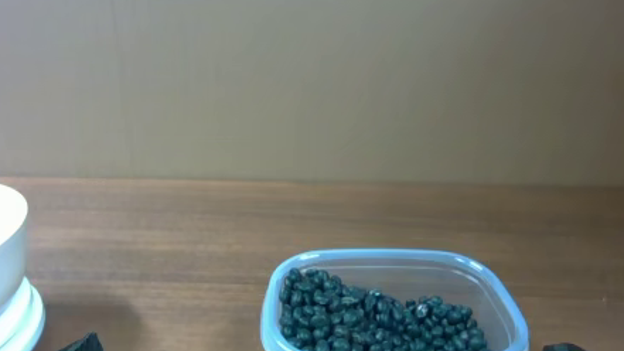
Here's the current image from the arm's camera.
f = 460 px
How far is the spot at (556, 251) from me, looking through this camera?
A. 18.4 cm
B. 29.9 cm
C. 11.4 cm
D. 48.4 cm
D. 48.4 cm
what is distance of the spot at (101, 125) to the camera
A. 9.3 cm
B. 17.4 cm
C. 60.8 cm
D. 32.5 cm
C. 60.8 cm
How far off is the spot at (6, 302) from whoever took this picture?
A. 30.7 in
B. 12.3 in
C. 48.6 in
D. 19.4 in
B. 12.3 in
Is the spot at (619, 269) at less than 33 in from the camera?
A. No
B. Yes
B. Yes
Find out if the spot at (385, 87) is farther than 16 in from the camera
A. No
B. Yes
B. Yes
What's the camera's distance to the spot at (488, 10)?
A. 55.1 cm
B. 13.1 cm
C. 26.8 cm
A. 55.1 cm
